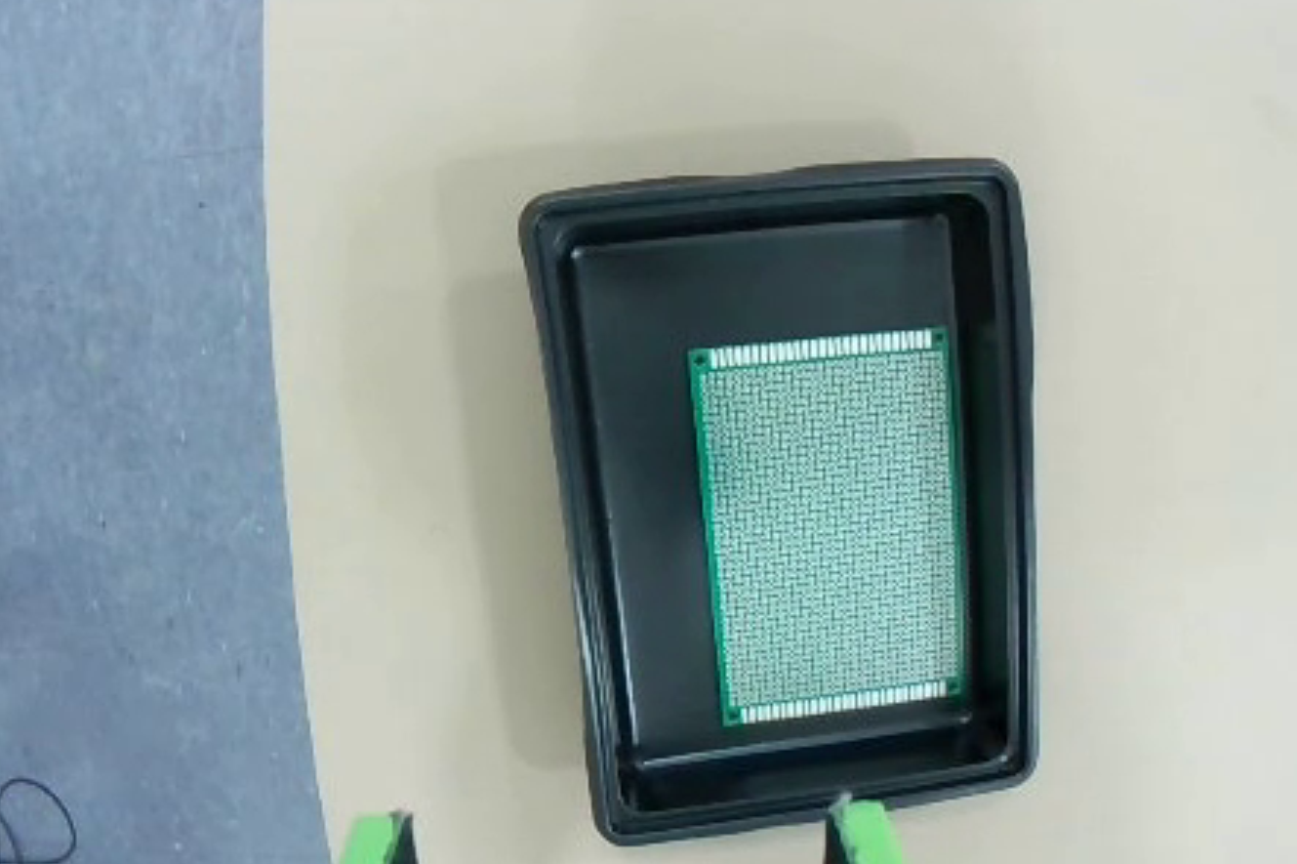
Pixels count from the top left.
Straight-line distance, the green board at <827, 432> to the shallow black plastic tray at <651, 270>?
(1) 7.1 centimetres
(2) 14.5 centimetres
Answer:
1
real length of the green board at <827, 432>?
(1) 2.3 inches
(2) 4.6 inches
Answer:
2
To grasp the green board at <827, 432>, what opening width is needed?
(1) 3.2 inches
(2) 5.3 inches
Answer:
1
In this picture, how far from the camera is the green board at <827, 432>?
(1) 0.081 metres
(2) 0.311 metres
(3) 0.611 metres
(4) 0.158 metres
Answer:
2
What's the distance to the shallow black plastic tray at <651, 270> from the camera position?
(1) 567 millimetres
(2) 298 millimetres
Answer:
2
